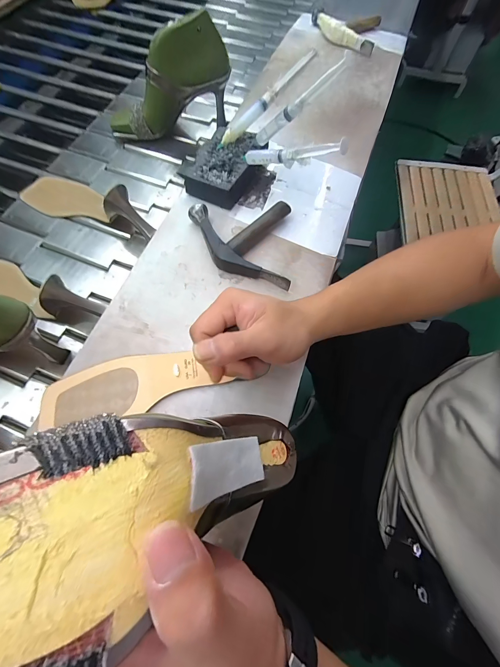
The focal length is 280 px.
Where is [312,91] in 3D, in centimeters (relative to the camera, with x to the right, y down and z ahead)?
(7.2, -27.6, 32.3)

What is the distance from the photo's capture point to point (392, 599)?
0.347m

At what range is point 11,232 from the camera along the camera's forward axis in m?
0.462

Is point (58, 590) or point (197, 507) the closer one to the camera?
point (58, 590)

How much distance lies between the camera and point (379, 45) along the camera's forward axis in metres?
0.605

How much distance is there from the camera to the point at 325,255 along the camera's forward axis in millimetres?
391

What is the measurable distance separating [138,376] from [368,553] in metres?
0.396

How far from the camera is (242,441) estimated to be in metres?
0.193

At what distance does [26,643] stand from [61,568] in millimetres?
18

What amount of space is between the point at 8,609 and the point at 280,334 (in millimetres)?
200

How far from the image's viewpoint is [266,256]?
1.262 feet

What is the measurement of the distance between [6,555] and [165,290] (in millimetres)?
299

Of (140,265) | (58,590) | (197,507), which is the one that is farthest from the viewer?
(140,265)

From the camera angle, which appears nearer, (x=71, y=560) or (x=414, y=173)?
(x=71, y=560)

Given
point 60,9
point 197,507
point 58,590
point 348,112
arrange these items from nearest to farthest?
point 58,590 < point 197,507 < point 348,112 < point 60,9

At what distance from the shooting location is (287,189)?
0.436m

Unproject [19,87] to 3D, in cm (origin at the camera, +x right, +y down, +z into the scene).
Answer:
(-51.3, -54.6, 62.7)

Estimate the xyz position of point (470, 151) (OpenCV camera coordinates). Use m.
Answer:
(1.165, -0.964, 1.493)

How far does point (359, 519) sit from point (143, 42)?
1.131 meters

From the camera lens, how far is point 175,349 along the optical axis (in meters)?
0.332

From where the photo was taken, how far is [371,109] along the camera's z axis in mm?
521

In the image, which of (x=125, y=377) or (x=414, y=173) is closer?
(x=125, y=377)

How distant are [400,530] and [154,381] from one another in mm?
331
